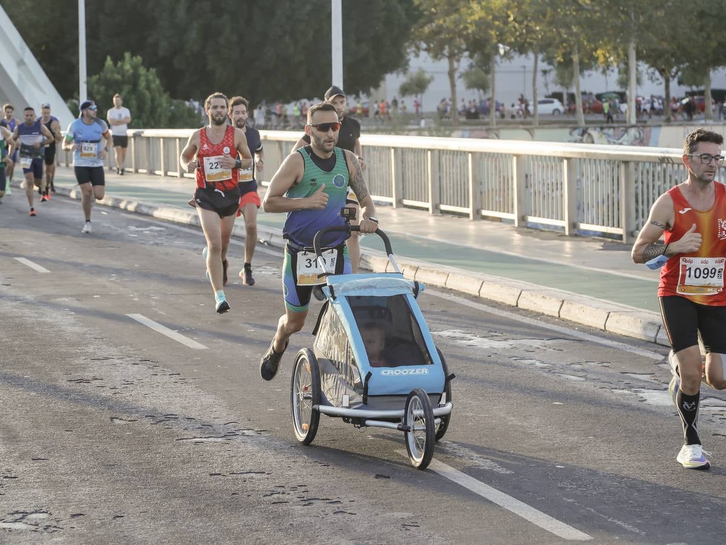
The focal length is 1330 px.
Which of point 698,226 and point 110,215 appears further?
point 110,215

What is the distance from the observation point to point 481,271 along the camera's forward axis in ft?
47.0

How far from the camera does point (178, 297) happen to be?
13569mm

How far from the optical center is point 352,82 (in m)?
60.1

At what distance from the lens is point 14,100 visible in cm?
5147

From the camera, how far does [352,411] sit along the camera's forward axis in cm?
703

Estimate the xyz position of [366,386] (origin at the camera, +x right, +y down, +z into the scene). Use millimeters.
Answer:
(17, 592, 6915)

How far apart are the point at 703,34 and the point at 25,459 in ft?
197

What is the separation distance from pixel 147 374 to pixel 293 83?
48.7 m

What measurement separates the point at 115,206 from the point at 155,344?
1509 cm

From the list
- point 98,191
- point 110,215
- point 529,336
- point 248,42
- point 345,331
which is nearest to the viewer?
point 345,331

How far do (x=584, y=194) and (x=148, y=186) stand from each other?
1396 centimetres

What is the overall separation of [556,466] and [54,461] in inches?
105

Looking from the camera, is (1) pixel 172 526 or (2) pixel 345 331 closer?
(1) pixel 172 526

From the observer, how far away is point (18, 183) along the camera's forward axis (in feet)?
106

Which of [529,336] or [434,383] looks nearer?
[434,383]

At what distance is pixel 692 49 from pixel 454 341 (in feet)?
186

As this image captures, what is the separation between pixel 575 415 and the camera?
8263 mm

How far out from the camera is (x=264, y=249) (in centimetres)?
1821

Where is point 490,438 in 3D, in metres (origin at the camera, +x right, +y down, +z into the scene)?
(0.74, 0.95, 7.67)

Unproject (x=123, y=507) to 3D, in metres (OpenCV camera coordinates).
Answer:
(-1.12, 1.10, 6.25)

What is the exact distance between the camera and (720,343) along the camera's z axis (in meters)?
7.06

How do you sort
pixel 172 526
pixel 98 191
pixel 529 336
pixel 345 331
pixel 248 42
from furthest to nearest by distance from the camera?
pixel 248 42 → pixel 98 191 → pixel 529 336 → pixel 345 331 → pixel 172 526
